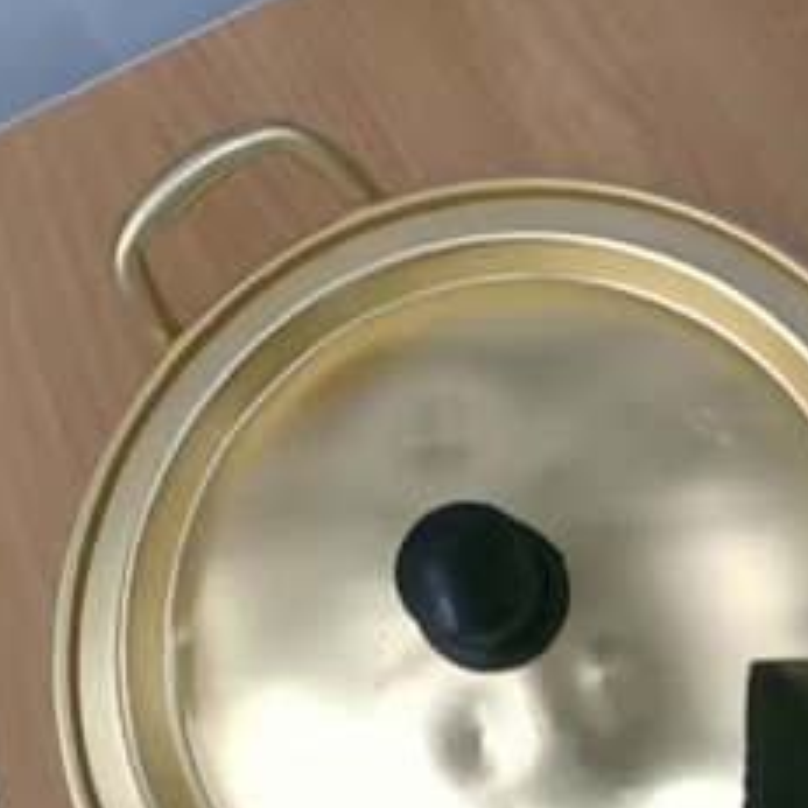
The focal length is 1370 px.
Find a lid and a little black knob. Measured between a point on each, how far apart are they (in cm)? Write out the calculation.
Lid: pixel (522, 760), depth ≈ 23.3 cm
Little black knob: pixel (480, 578), depth ≈ 22.3 cm
Gap in the image plane ≈ 3.3 cm
Depth gap = 23.3 − 22.3 = 1.0 cm
Straight-line distance = √(gap in the image plane² + depth gap²) = √(3.3² + 1.0²) = 3.4 cm
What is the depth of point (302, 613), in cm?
25.1
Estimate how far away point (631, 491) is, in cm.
25.2
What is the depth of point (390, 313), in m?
0.275
